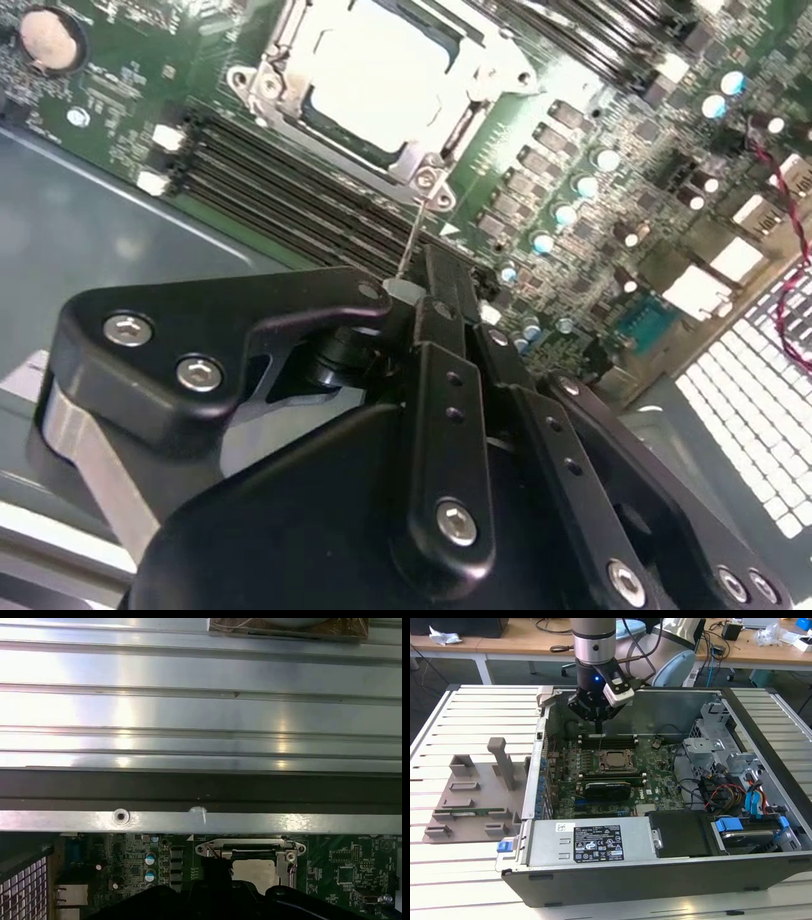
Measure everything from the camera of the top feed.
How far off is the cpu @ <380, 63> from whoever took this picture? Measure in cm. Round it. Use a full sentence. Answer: Looking through the camera, the cpu @ <380, 63> is about 18 centimeters away.
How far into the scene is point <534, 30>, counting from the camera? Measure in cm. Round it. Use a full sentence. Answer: Measured from the camera, point <534, 30> is 18 centimeters away.
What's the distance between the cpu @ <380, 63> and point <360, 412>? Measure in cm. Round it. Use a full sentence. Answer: Taking depth into account, the cpu @ <380, 63> and point <360, 412> are 15 centimeters apart.
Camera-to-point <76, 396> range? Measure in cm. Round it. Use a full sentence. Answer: The distance between the lens and point <76, 396> is 7 centimeters.
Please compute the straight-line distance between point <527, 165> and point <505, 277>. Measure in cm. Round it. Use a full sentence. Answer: Measured in 3D, the distance from point <527, 165> to point <505, 277> is 5 centimeters.
